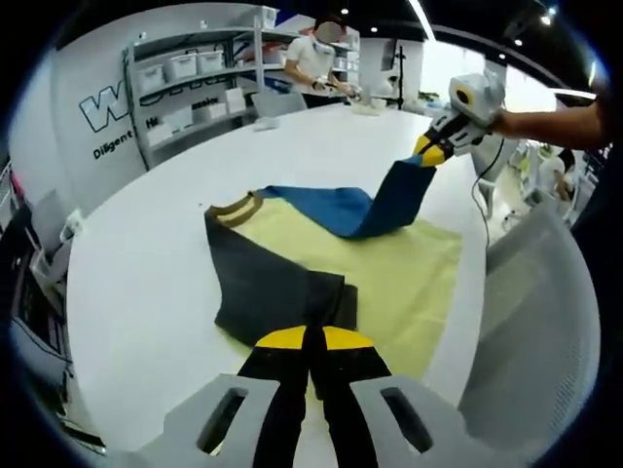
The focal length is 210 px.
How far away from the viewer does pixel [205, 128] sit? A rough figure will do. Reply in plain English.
About 218 cm from the camera.
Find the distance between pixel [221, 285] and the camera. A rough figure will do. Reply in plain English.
Estimated at 26 cm.
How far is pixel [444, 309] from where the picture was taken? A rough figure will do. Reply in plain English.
Approximately 23 cm.
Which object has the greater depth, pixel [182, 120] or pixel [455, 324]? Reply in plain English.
Looks like pixel [182, 120].
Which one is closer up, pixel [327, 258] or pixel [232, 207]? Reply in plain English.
That's pixel [327, 258].
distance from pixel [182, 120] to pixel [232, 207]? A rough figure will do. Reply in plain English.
About 214 cm, straight-line.
